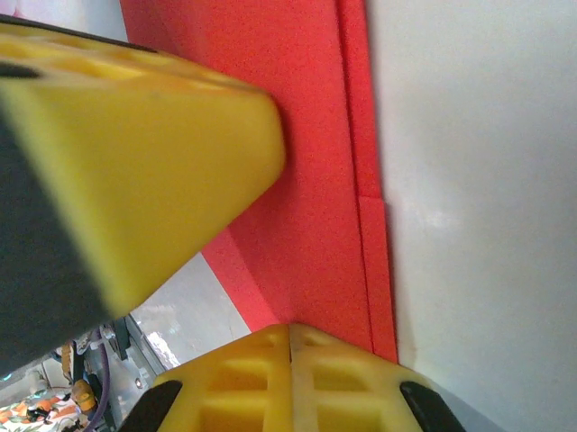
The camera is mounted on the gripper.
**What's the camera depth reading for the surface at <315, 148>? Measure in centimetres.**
6.5

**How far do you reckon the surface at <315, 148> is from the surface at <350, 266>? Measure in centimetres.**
2.4

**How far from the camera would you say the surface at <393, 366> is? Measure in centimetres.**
6.9

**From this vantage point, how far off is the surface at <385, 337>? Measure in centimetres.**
7.0

